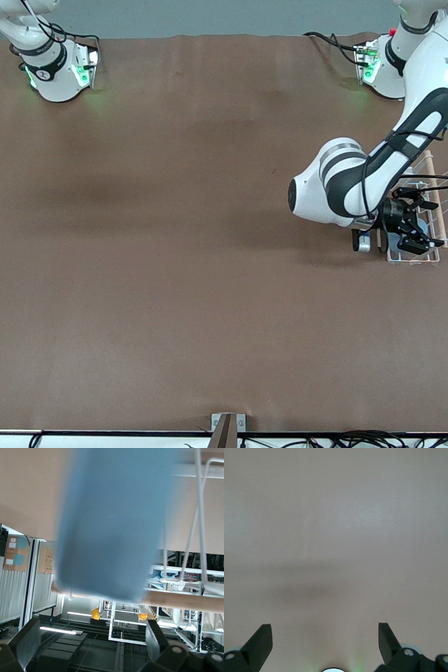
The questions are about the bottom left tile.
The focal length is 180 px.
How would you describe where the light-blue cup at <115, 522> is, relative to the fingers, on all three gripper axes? 1.8 cm right, 9.3 cm up, 2.7 cm back
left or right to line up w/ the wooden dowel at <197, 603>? right
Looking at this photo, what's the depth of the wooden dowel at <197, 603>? approx. 15.3 cm
